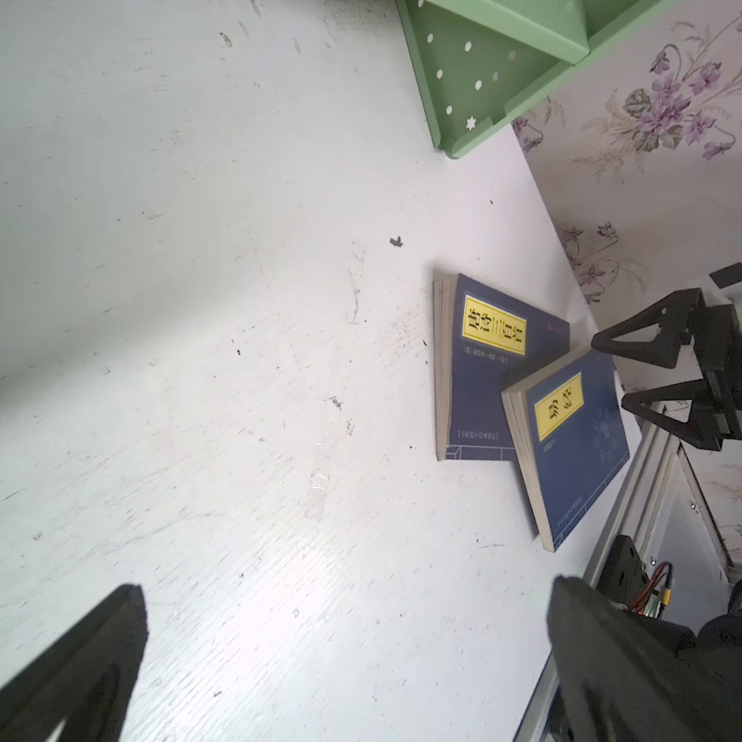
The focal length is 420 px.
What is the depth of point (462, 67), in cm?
33.7
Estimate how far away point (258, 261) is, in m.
0.25
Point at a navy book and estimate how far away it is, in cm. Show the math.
Pixel: (498, 338)
Opposite edges: (501, 292), (501, 459)
Span in pixels = 459 - 292 = 167 px
Real span ~ 13.0 cm
Depth = focal length * real span / span in pixels = 420 * 13.0 / 167 = 32.7 cm
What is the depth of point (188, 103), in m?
0.24
